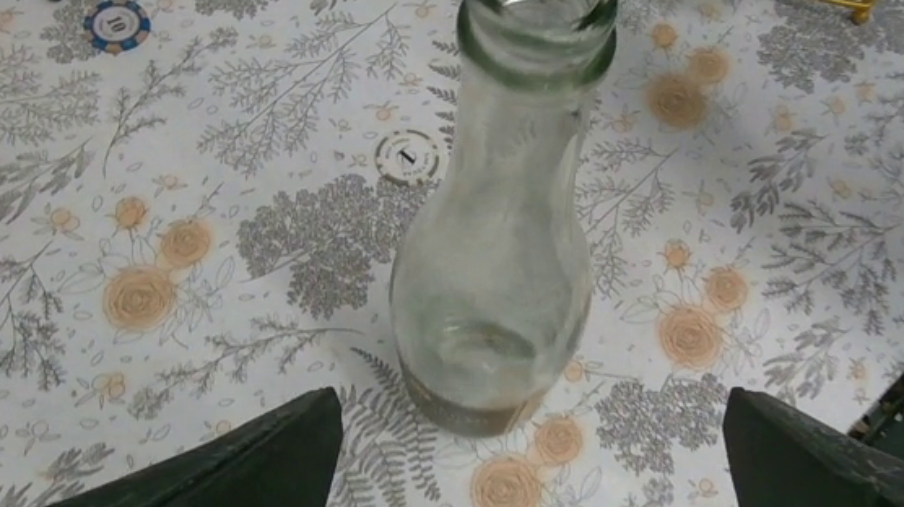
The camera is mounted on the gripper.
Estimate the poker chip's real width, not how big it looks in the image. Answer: 3.8 cm
